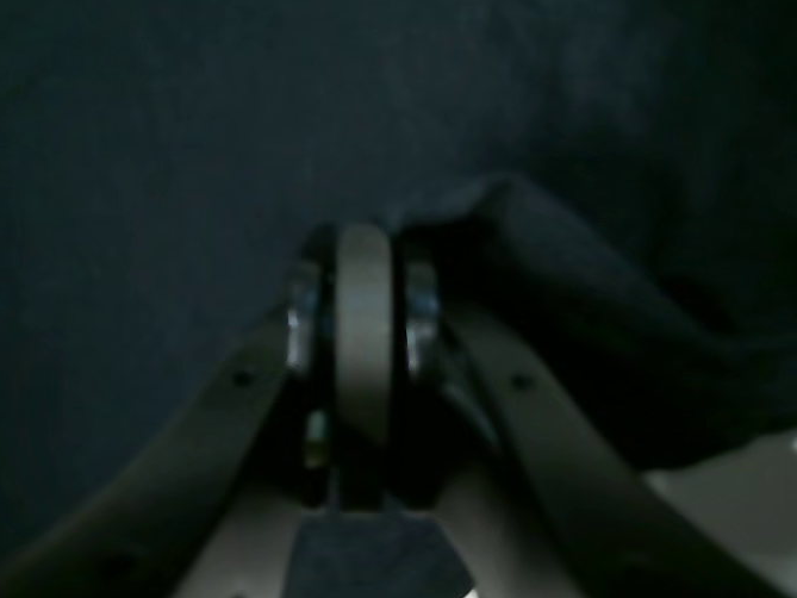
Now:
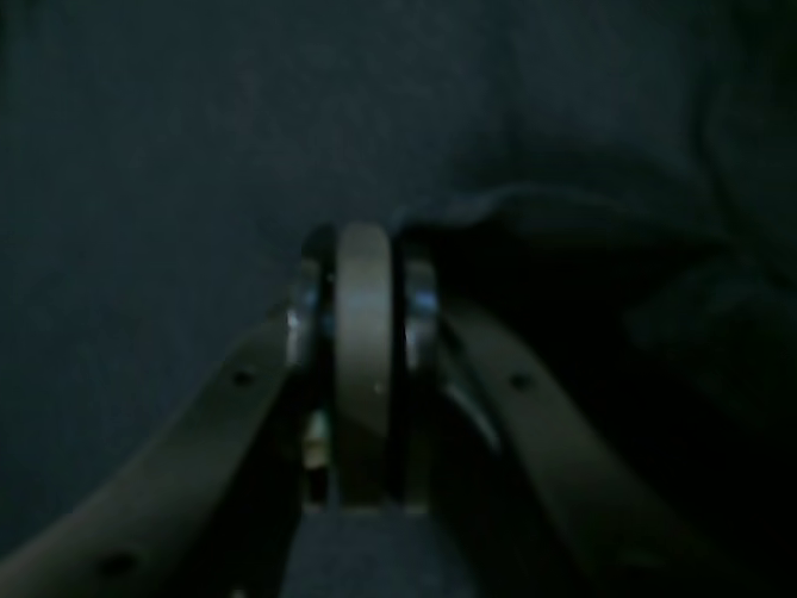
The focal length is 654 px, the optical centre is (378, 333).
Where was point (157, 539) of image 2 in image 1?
on the gripper
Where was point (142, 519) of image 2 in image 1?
on the gripper
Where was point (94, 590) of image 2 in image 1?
on the gripper
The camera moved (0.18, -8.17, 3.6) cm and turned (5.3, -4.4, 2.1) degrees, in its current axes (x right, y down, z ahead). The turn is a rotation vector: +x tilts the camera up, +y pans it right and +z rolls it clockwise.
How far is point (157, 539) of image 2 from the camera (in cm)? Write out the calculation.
Match in image 1: it moves with the camera, so can't triangulate
Depth by eye ~ 6.0 cm
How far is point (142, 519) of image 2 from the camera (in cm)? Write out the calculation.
Match in image 1: it moves with the camera, so can't triangulate
Depth by eye ~ 6.2 cm
